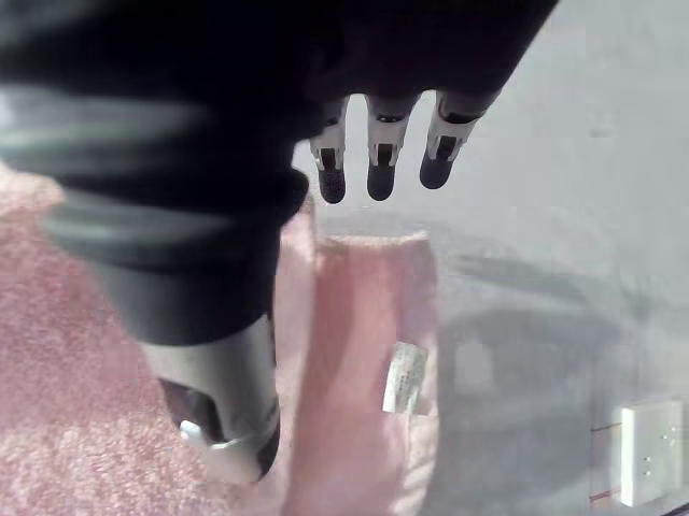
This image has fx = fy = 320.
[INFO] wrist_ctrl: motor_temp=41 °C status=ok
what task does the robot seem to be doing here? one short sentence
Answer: It seems to be handling a piece of cloth, maybe folding it or picking it up.
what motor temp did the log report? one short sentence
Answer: The log reported a motor temp of 41 °C.
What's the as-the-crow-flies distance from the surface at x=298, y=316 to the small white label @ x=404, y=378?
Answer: 6.9 cm
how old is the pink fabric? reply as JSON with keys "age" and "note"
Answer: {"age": null, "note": "can't tell the fabric's age from a photo"}
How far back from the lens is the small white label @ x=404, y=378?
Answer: 17.8 cm
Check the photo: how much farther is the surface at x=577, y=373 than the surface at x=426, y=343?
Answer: 6.0 cm
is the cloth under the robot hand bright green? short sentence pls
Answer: No, the cloth is pink.
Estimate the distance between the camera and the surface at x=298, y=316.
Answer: 16.2 cm
